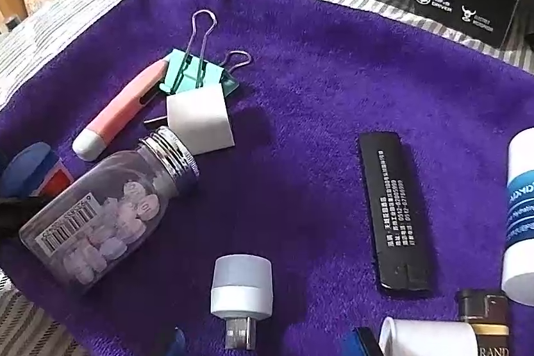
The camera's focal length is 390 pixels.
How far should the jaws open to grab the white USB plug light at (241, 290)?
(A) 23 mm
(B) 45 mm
A
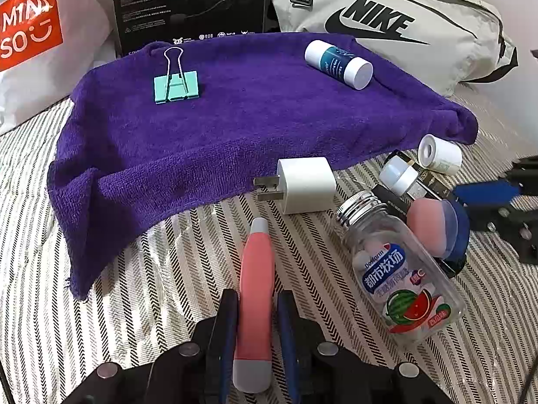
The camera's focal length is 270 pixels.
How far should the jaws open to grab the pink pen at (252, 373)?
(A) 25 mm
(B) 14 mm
B
